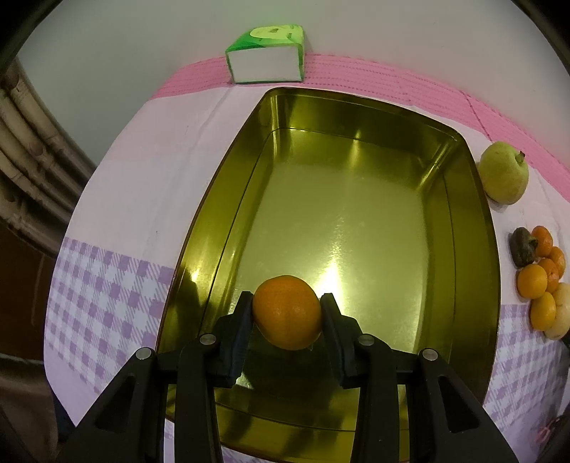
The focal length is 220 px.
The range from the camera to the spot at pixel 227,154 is 119mm.
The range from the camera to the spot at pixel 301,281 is 112mm.
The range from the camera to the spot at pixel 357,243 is 145mm.
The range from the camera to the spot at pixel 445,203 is 155mm.
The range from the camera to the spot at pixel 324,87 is 228mm.
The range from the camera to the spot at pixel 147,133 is 215mm.
